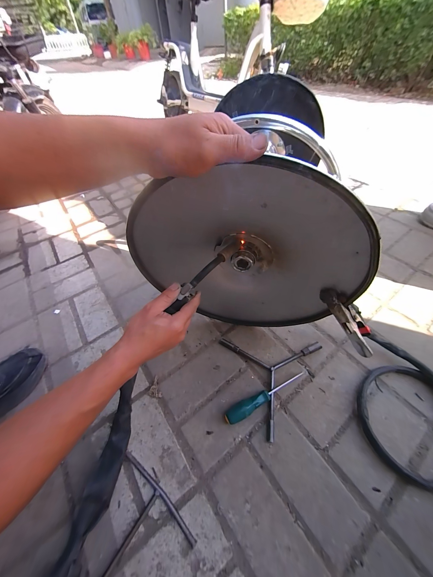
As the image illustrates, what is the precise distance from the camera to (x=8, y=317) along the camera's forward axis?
0.598 metres

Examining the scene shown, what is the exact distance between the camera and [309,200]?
0.870 feet

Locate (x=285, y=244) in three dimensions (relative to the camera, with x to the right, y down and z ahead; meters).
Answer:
(0.116, -0.074, 0.340)

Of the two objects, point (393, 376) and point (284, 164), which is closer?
point (284, 164)

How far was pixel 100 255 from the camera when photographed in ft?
2.424

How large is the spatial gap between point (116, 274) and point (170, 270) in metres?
0.350

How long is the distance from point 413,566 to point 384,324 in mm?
408

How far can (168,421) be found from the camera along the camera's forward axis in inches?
16.35

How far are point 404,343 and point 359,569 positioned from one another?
410 mm

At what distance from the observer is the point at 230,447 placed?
1.256ft

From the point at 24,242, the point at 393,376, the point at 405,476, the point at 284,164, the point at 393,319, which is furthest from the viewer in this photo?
the point at 24,242

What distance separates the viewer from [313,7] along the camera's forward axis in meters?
0.830

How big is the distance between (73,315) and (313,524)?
2.269 ft

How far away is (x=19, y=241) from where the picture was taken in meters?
0.832

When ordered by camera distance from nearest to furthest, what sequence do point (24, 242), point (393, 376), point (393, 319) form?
point (393, 376)
point (393, 319)
point (24, 242)

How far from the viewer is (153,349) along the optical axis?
0.290m

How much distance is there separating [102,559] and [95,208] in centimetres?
109.6

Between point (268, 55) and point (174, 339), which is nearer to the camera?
point (174, 339)

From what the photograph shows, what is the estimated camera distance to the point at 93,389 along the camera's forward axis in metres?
0.246

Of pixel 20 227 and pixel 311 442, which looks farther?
pixel 20 227

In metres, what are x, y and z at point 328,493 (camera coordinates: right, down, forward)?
(0.185, 0.340, 0.336)

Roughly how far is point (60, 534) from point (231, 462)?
0.293 m

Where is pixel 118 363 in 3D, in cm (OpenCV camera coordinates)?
(-12.7, 9.8, 26.4)
